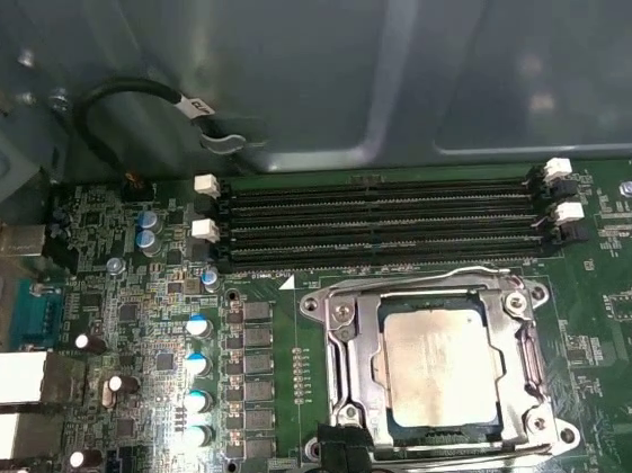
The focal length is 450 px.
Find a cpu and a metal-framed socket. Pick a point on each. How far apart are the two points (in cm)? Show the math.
Cpu: at (435, 365), depth ≈ 17.1 cm
Metal-framed socket: at (341, 339), depth ≈ 17.9 cm
Difference in the image plane ≈ 3.7 cm
Depth difference = 17.9 - 17.1 = 0.8 cm
Straight-line distance = √(difference in the image plane² + depth difference²) = √(3.7² + 0.8²) = 3.8 cm
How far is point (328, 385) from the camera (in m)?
0.175
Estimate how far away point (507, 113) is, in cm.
17.8
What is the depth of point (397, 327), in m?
0.176
